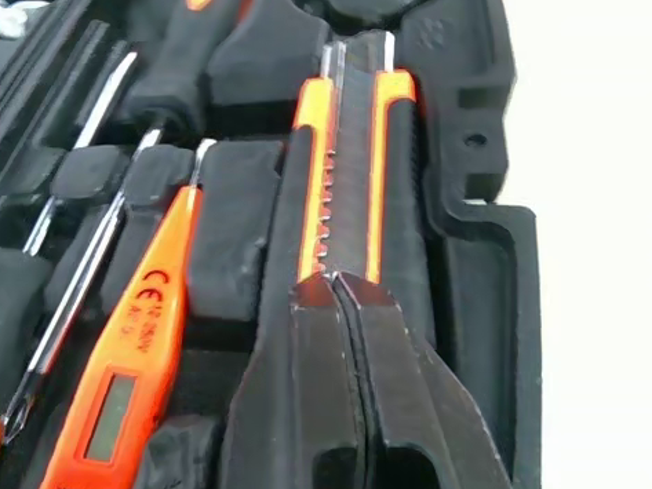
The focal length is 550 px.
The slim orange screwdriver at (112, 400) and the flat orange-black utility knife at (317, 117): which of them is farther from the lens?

For the slim orange screwdriver at (112, 400) versus the flat orange-black utility knife at (317, 117), the deeper object is the flat orange-black utility knife.

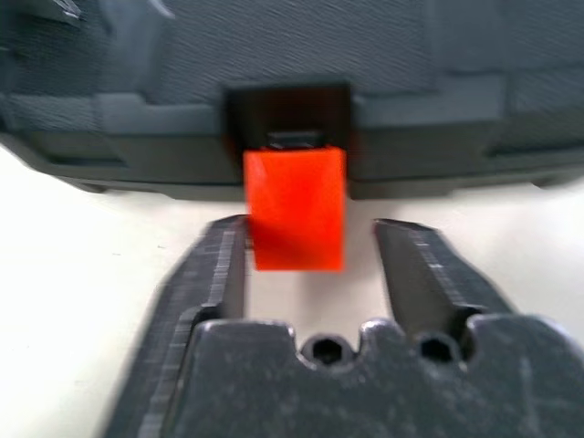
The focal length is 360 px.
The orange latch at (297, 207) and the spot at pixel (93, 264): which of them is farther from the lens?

For the orange latch at (297, 207) versus the spot at pixel (93, 264), the deeper object is the spot at pixel (93, 264).

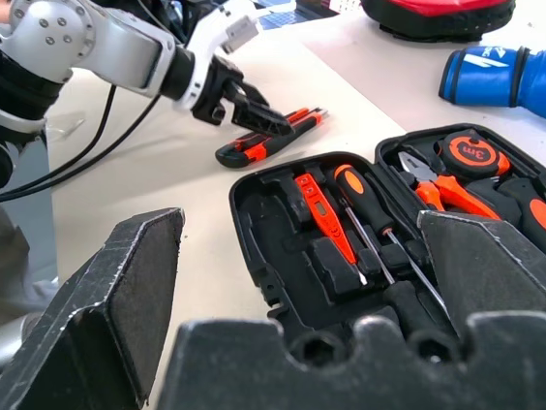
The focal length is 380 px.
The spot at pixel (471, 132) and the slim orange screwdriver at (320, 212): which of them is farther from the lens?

For the spot at pixel (471, 132) versus the slim orange screwdriver at (320, 212), the deeper object is the spot at pixel (471, 132).

